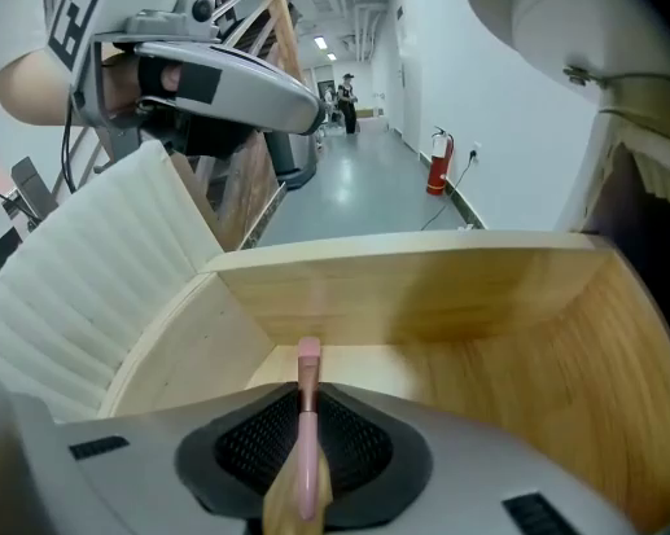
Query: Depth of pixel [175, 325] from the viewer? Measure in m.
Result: 0.080
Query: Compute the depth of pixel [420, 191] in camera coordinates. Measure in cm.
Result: 148.7
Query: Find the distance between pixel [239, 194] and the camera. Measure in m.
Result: 1.000
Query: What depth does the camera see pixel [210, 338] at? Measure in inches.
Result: 4.0
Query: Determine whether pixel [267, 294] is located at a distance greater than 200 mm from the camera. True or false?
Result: false
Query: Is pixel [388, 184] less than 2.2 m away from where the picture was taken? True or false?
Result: true
